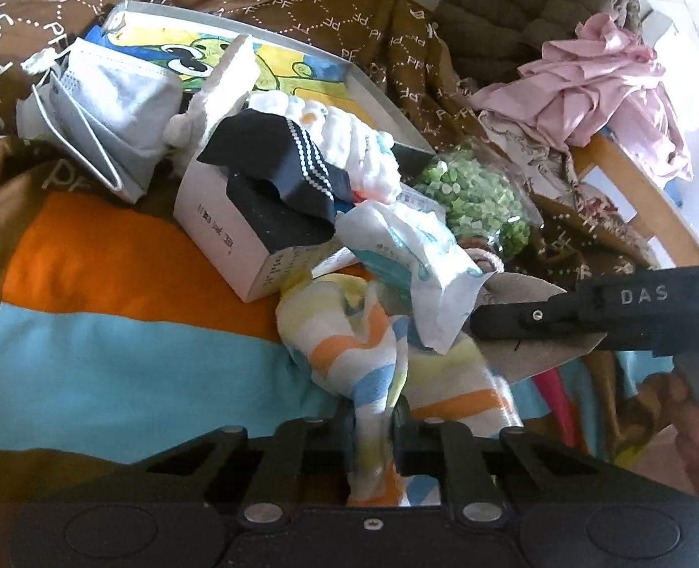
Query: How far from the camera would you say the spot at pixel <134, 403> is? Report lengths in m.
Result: 0.115 m
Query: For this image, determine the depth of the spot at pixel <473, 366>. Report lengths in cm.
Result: 15.0 cm
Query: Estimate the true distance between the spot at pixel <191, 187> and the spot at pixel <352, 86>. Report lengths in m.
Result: 0.402 m
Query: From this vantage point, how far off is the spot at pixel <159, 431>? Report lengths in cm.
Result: 11.3 cm
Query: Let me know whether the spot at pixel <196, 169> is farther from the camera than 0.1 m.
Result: Yes
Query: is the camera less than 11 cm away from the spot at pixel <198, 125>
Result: No
